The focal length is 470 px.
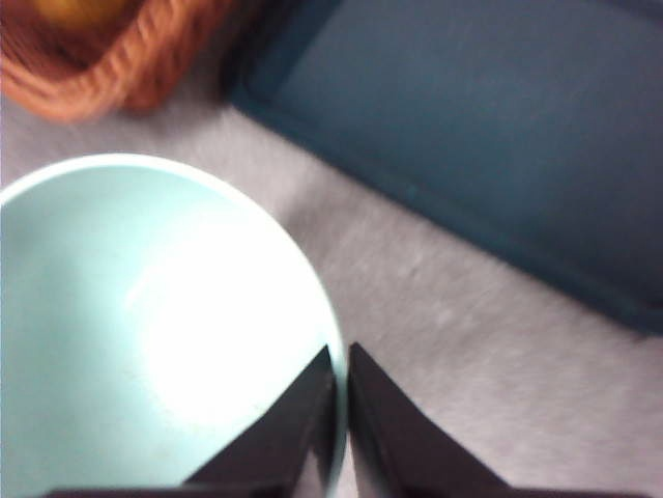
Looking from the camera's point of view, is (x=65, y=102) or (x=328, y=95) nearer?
(x=65, y=102)

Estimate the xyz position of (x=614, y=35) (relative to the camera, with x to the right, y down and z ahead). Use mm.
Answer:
(138, -107, 235)

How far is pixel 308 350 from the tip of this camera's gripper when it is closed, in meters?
0.03

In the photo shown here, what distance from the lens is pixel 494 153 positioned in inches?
9.08

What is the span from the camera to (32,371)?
15.0 cm

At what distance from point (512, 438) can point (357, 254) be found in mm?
108

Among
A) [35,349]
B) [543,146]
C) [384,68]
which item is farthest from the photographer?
[384,68]

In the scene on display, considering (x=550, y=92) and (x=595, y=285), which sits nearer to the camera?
(x=595, y=285)

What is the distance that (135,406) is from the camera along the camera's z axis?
16.1 cm

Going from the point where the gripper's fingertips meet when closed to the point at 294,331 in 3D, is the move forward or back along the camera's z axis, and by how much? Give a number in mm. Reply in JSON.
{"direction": "forward", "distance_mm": 29}

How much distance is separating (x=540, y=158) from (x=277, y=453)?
20.1cm

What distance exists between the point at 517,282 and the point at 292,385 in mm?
154

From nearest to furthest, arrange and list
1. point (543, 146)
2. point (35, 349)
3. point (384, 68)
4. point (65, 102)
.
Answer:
point (35, 349) < point (65, 102) < point (543, 146) < point (384, 68)

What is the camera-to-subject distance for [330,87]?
0.25 m

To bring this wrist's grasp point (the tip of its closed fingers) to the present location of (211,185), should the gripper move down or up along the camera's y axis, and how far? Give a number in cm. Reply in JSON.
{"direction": "up", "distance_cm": 4.6}

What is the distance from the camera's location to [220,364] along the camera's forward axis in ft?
0.53

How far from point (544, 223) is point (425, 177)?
60mm

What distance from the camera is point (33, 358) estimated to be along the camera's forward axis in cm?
15.1

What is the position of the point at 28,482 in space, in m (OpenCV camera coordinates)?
(-0.092, 0.069, 0.137)

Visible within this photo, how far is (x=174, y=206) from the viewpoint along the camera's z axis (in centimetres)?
14.7

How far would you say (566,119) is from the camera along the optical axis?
230mm

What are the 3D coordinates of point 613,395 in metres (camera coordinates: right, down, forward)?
(0.120, 0.065, 0.205)

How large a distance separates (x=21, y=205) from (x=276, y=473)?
0.363 ft

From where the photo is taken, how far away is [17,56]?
22.5cm

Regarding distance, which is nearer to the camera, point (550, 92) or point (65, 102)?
point (65, 102)

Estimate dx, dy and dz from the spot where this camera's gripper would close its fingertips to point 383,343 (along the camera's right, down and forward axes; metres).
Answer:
(0.020, 0.016, 0.099)

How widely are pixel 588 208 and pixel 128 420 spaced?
0.21m
